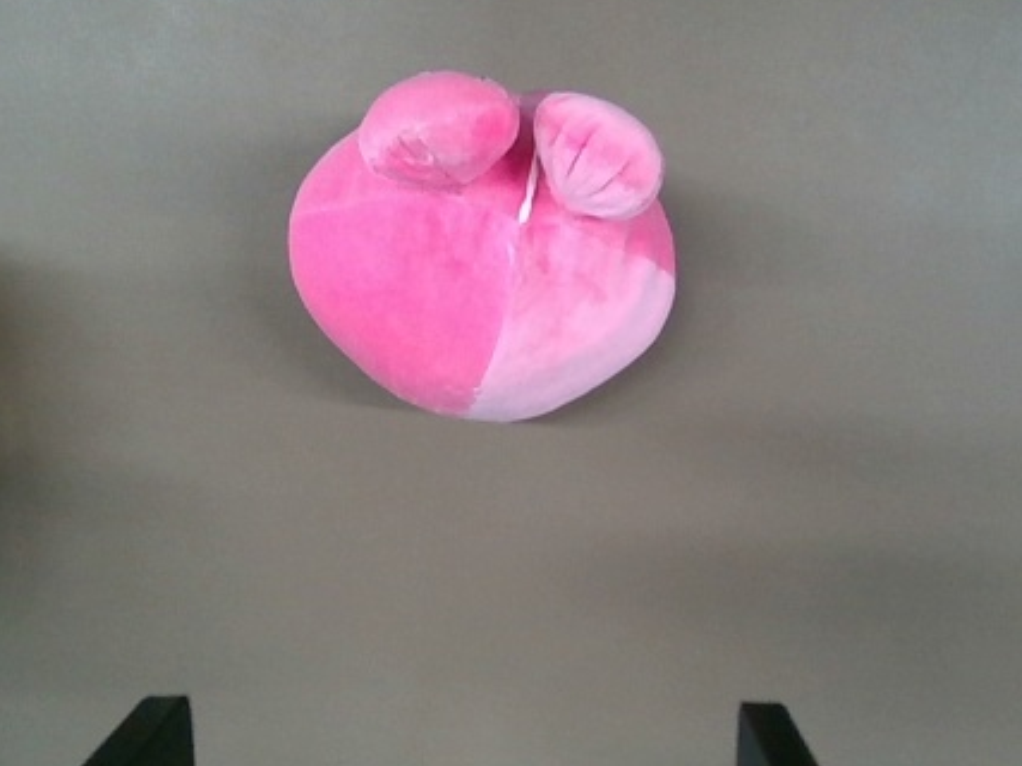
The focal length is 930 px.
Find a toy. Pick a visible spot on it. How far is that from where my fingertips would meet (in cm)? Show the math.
Where the fingertips would meet: at (476, 726), depth ≈ 16.4 cm
Toy: at (479, 242), depth ≈ 37.3 cm
Forward = object depth - fingertip depth = 37.3 - 16.4 = 20.9 cm
Right of the fingertips ≈ -1.2 cm
Down from the fingertips ≈ -11.8 cm
Distance = √(forward² + right² + down²) = √(20.9² + (-1.2)² + (-11.8)²) = 24.0 cm
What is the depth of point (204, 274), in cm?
51.5
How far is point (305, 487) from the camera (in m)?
0.543
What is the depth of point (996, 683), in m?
0.582
